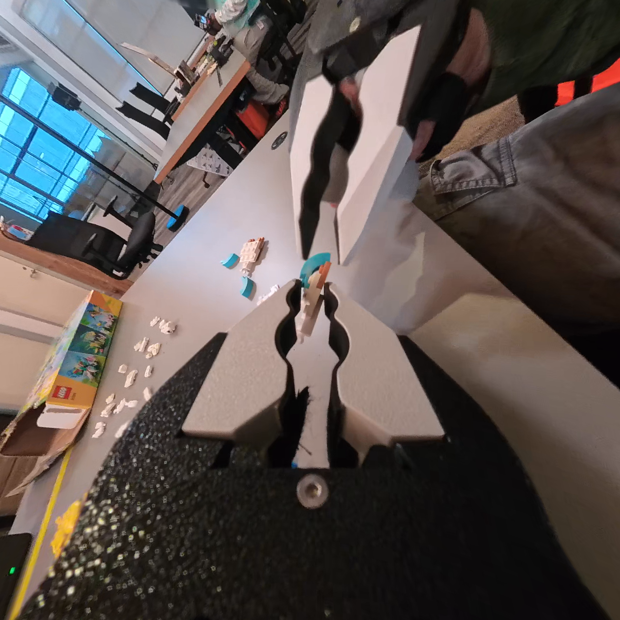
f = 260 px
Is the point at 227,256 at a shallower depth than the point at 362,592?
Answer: no
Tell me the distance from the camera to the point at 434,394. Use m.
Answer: about 0.073 m
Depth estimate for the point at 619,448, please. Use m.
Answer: about 0.087 m
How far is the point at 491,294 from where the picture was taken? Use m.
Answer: about 0.131 m
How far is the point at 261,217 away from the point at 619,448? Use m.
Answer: about 0.339 m
